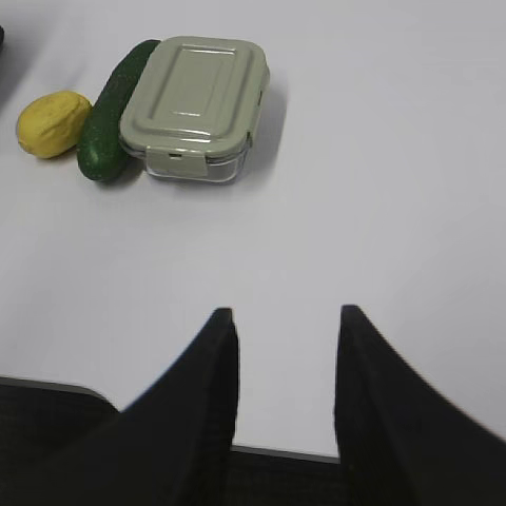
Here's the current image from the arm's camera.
- need width of the lunch box seen at [189, 120]
A: 10.7 centimeters B: 41.2 centimeters C: 21.0 centimeters
- A
- So how far away from us is the lunch box seen at [189, 120] in this picture?
A: 8.8 centimeters B: 24.3 centimeters C: 14.6 centimeters D: 40.4 centimeters
- D
- Using depth, how far is the lemon seen at [51, 121] from the cucumber seen at [102, 158]?
A: 3.0 centimeters B: 6.1 centimeters C: 12.6 centimeters
- B
